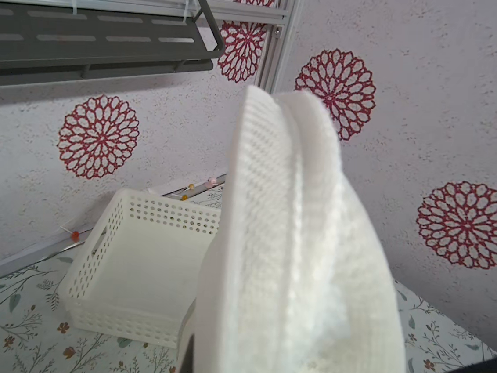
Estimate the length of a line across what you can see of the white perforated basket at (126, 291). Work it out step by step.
Real size ≈ 26.6 cm
Edges: (113, 335), (159, 197)
Size in the image = √((159 - 113)² + (335 - 197)²) = 145 px
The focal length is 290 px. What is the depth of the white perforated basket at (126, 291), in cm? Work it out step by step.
Depth = focal length × real size / size in the image = 290 × 26.6 / 145 = 53.2 cm
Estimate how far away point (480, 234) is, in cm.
57.2
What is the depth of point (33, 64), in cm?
33.4
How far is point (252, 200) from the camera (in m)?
0.064
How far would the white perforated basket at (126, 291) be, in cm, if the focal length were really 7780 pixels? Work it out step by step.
Depth = focal length × real size / size in the image = 7780 × 26.6 / 145 = 1427.2 cm
